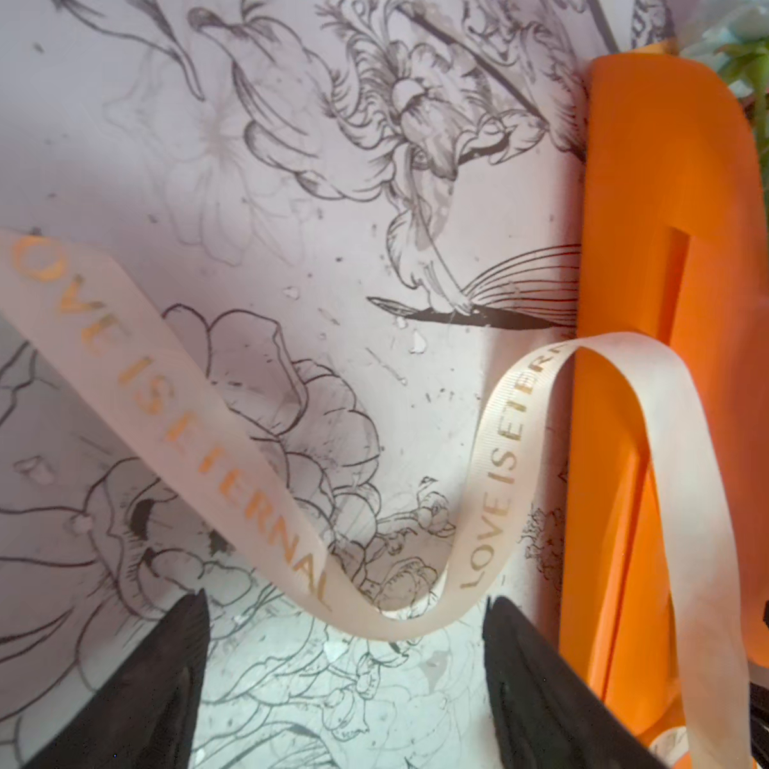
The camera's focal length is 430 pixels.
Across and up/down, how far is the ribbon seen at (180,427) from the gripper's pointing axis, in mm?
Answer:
It's 38 mm left and 31 mm up.
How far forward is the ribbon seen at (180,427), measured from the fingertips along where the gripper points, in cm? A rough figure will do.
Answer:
Around 3 cm to go.
